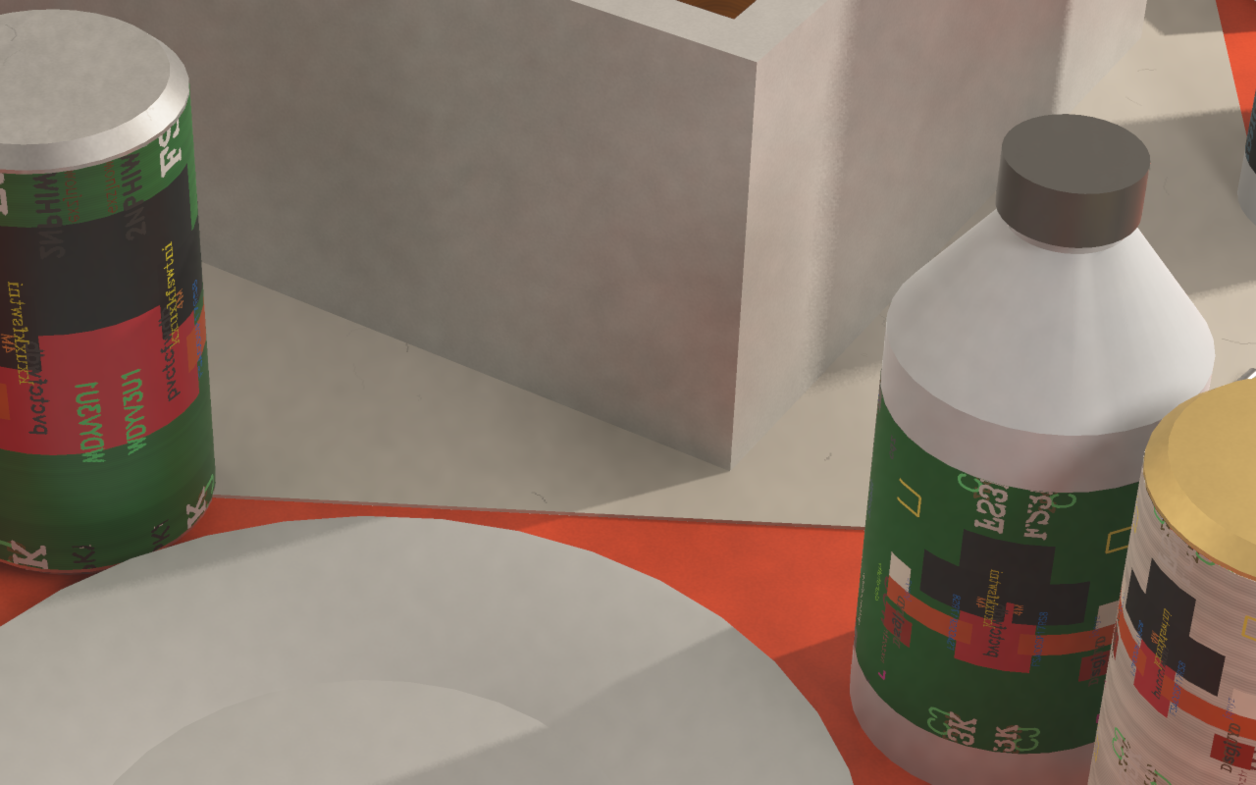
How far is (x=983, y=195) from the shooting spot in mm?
861

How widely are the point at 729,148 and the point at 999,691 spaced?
0.476ft

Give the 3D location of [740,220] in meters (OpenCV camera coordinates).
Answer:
(0.027, -0.041, 0.717)

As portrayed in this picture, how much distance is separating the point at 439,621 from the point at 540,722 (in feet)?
0.12

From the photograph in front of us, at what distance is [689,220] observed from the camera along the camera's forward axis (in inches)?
28.55

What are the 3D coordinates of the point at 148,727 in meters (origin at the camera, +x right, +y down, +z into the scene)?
(-0.107, 0.075, 0.675)

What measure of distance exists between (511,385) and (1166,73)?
0.26 meters

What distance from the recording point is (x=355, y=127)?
0.77 metres

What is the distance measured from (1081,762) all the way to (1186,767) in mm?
82

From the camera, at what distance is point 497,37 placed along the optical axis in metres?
0.73

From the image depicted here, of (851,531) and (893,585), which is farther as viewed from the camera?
(851,531)

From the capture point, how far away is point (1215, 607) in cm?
56.3

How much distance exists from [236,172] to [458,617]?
16.4 cm

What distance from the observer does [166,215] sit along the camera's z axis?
0.68 meters

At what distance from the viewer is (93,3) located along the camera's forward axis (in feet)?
2.62

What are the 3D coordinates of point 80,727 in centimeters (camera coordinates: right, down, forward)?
(-12.2, 7.5, 66.9)

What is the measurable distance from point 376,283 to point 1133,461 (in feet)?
0.82

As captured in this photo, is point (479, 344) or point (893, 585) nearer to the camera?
point (893, 585)

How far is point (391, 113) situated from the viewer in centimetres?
76.0

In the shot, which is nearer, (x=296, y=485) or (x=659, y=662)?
(x=659, y=662)

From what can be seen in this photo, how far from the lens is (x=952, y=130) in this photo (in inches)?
32.26
